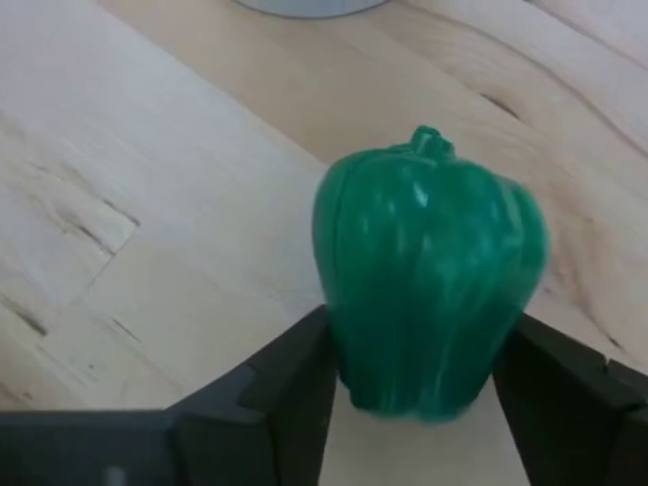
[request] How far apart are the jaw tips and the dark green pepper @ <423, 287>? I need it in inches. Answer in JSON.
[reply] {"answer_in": 1.5}
